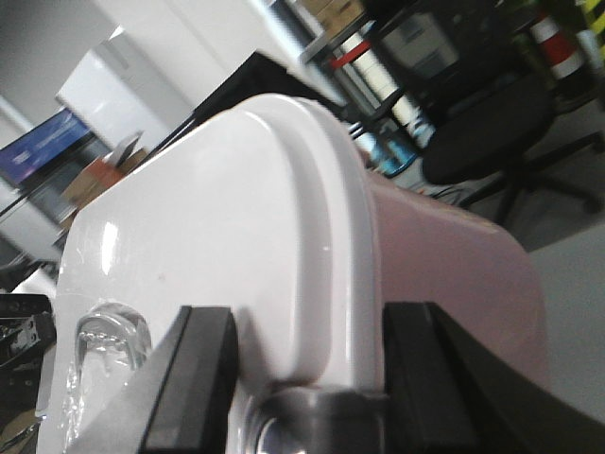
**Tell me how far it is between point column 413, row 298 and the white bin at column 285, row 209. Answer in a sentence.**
The estimated distance from the white bin at column 285, row 209 to point column 413, row 298 is 51mm.

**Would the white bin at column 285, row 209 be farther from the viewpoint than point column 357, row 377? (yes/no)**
yes

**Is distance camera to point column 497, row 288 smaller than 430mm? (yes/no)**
yes

